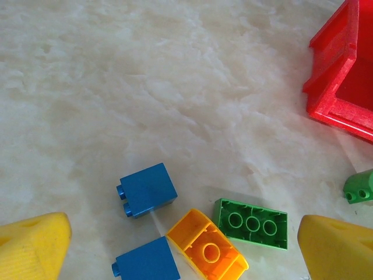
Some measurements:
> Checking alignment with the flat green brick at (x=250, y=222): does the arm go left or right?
right
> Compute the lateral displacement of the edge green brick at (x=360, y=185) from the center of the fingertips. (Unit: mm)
right 181
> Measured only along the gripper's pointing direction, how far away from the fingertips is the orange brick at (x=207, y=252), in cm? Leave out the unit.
4.7
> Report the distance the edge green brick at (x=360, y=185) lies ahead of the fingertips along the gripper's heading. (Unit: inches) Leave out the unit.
4.8
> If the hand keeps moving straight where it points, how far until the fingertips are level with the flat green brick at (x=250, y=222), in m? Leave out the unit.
0.084
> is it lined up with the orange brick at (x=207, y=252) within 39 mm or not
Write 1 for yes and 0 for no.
0
